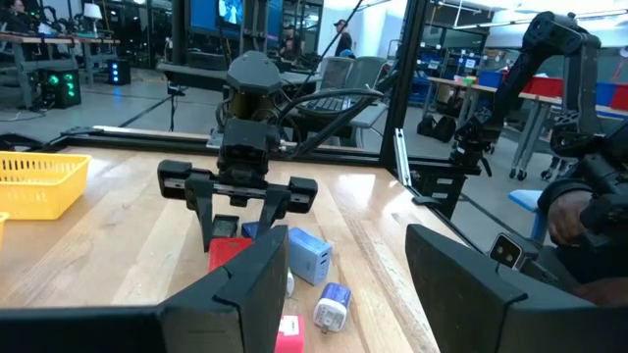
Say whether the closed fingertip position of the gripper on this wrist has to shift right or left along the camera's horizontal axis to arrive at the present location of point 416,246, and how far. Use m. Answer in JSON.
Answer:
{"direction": "right", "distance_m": 0.020}

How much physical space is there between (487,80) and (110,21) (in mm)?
4570

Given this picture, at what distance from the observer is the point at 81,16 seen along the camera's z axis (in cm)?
378.0

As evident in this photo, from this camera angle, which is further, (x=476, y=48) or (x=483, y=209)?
(x=476, y=48)

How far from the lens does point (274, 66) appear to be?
1.278 feet

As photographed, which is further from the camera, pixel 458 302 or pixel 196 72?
pixel 196 72

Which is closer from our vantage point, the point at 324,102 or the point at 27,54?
the point at 324,102

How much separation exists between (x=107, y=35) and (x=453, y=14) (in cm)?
449.8

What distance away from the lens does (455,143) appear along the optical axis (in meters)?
0.884

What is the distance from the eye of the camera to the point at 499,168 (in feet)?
11.906

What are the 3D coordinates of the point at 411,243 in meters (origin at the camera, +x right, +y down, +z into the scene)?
(0.030, 0.020, 0.101)

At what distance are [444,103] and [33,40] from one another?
4.720 m

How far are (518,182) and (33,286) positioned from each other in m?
3.718

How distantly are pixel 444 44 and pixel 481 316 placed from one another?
15.961 feet

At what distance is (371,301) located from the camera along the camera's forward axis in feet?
1.140

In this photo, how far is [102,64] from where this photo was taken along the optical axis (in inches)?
175.54

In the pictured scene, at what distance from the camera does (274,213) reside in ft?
1.175

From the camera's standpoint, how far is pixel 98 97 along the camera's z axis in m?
4.273

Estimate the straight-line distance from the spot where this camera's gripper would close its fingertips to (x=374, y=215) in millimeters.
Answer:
449

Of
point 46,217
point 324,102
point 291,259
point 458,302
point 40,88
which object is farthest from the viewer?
point 40,88

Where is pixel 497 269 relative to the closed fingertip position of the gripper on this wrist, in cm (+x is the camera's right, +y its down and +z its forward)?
(3.0, 0.1, -3.9)

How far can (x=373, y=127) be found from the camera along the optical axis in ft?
3.024

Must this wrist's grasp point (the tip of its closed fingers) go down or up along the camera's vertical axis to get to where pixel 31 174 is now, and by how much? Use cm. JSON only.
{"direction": "up", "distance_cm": 2.8}

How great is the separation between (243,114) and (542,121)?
12.906 ft

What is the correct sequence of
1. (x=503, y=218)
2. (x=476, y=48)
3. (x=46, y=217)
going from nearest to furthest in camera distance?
(x=46, y=217) < (x=503, y=218) < (x=476, y=48)

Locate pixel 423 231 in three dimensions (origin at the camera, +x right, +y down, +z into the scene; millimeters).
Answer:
(32, 15, 95)

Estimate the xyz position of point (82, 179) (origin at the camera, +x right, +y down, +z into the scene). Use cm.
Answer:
(-34.4, -0.1, 46.4)
